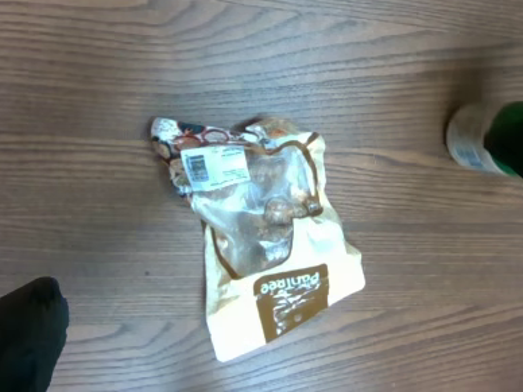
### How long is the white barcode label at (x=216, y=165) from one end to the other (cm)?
approximately 4.8 cm

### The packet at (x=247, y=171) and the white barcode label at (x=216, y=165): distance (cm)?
approximately 2.6 cm

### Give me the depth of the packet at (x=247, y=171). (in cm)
approximately 35.4 cm

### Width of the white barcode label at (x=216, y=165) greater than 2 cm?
yes

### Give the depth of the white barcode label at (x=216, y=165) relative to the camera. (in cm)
approximately 34.7 cm

